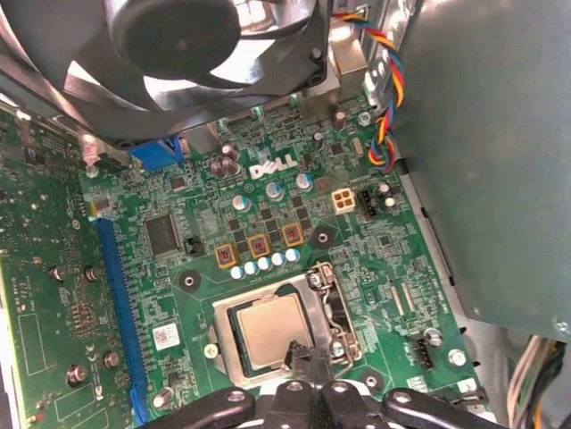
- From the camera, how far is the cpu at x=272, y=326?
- Approximately 17.8 centimeters.
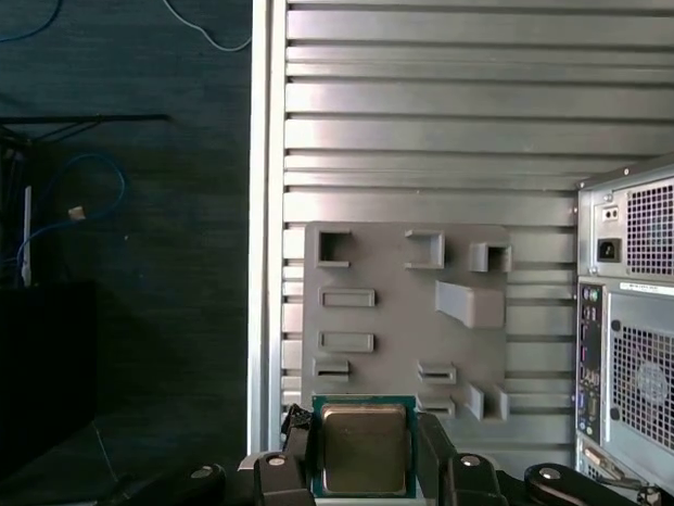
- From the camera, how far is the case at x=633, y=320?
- Approximately 36.8 centimeters.
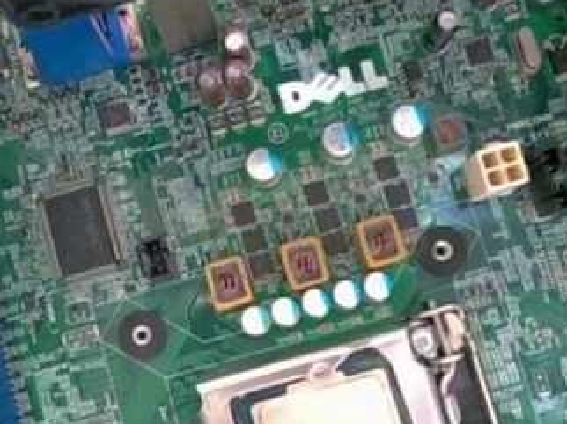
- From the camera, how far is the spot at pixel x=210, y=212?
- Approximately 17.3 centimeters.
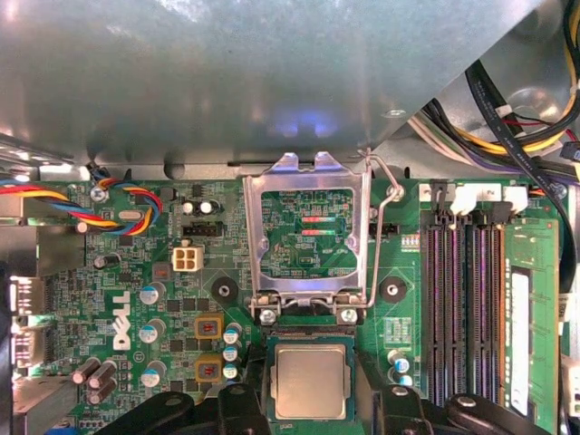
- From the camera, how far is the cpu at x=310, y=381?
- Approximately 15.0 centimeters.
